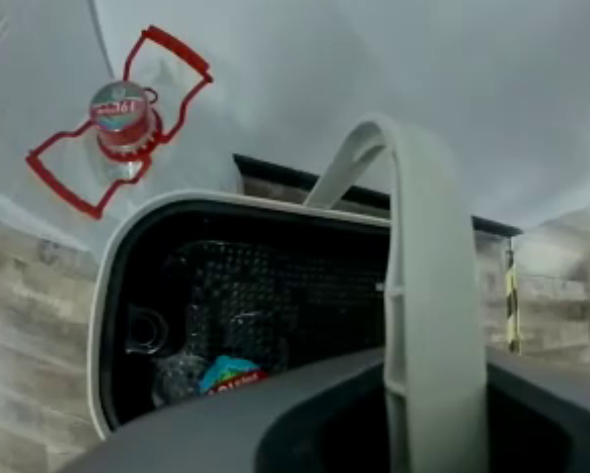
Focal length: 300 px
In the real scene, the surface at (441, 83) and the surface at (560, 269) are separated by 120.9 cm, point to point.
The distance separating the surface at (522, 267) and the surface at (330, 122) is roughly 97.4 cm.
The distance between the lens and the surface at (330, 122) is 55.2 cm.
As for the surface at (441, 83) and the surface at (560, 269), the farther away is the surface at (560, 269).
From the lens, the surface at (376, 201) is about 85.9 cm away.
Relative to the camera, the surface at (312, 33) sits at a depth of 36.6 cm.
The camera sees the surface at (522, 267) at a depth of 96.7 cm.
